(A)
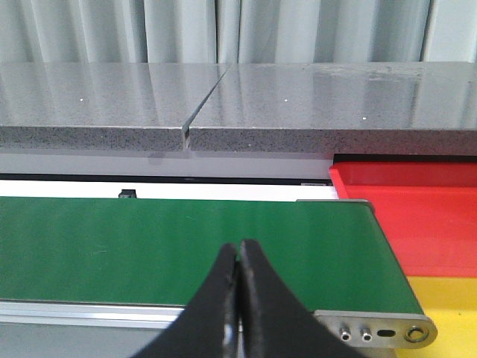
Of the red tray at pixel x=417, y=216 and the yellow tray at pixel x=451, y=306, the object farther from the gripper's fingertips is the red tray.
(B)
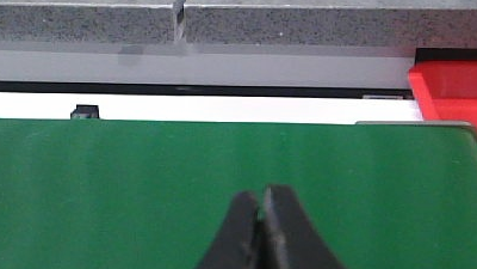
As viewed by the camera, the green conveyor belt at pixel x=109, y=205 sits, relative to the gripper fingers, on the left.
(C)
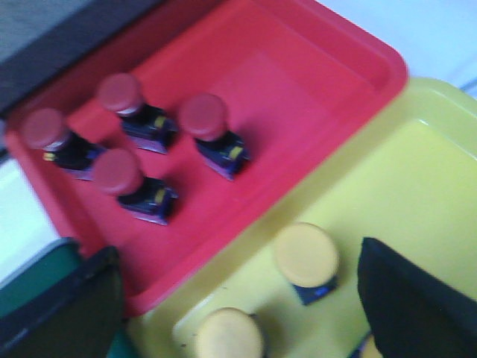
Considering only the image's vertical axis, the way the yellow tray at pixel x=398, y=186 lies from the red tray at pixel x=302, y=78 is down.
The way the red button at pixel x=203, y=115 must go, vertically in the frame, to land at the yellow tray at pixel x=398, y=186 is down.
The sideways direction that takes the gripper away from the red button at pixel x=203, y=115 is right.
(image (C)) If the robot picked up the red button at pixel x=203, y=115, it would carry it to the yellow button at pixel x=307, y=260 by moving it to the right in the frame.
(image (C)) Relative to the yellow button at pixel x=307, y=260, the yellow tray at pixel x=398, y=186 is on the right in the image.
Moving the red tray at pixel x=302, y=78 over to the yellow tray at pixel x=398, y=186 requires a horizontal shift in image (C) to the right.
